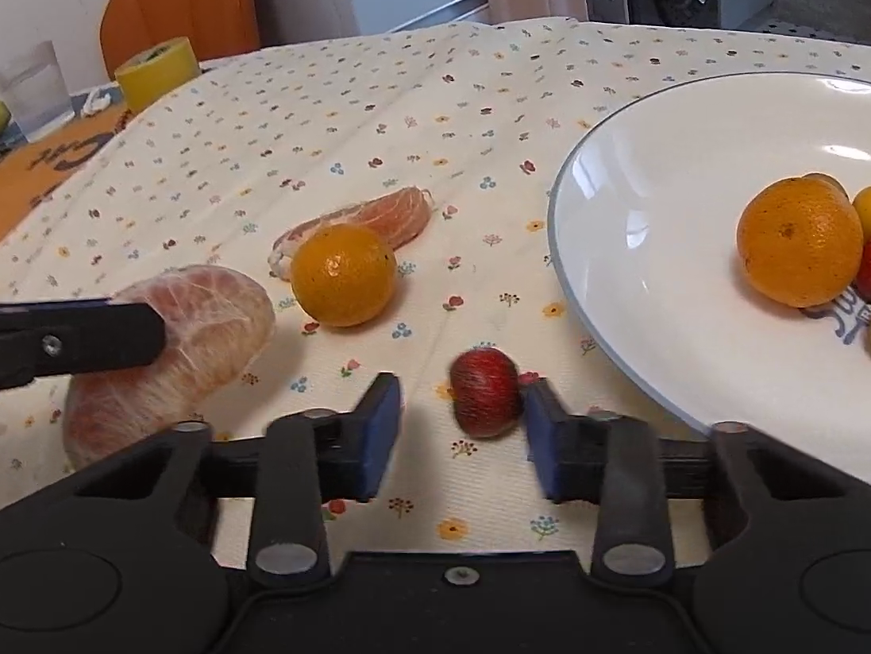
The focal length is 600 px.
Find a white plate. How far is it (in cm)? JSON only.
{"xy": [644, 279], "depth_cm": 19.0}
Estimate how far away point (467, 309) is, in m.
0.214
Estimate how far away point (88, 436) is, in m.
0.139
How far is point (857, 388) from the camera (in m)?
0.146
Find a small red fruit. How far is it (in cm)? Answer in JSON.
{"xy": [485, 392], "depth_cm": 15.9}
